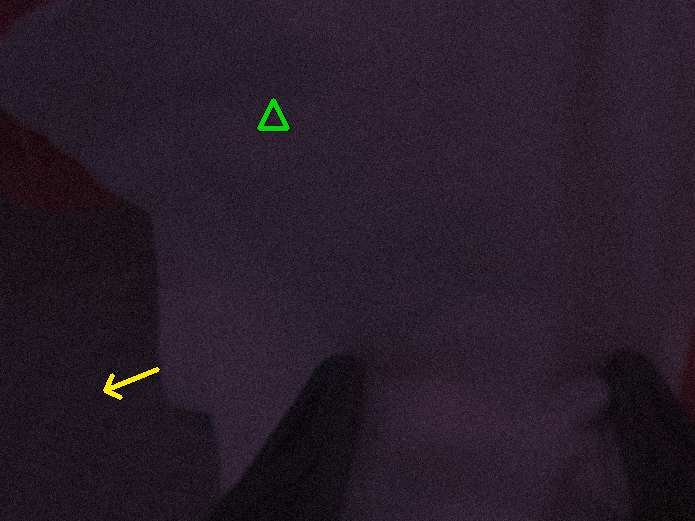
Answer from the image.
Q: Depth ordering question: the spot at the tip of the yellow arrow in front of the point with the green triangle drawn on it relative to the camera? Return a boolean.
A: false
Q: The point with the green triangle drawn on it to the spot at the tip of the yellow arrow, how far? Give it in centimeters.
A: 6.9 centimeters
